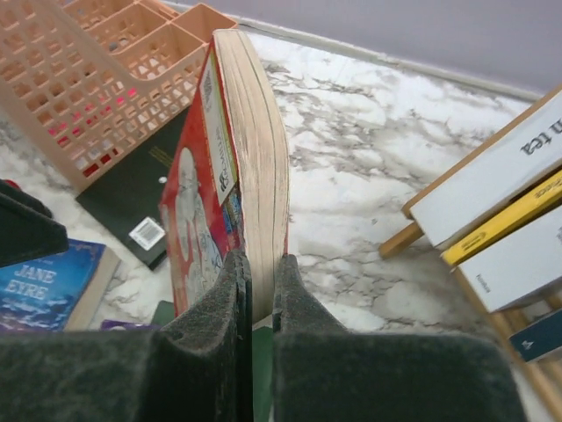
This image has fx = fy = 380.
Depth estimate for the point at (237, 91), please.

6.3 inches.

Is the camera more than 29 inches away from the point at (24, 189)?

Nope.

How far into the scene is the point at (60, 265), counting from the camera?

17.2 inches.

